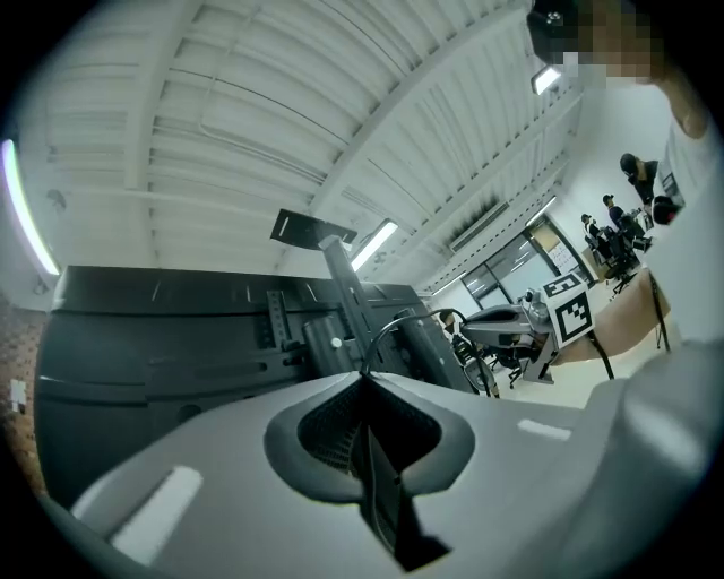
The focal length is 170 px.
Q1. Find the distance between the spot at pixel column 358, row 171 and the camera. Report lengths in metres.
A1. Approx. 1.392 metres

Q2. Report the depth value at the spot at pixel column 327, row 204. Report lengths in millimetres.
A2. Approx. 1388 millimetres

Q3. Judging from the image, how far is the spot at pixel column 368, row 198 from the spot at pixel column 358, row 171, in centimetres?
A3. Approx. 34.9 centimetres

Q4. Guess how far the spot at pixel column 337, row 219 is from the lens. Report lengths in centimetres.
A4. Approx. 181.7 centimetres

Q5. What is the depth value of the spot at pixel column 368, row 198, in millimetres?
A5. Approx. 1705 millimetres

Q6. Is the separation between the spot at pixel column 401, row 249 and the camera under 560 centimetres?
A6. Yes

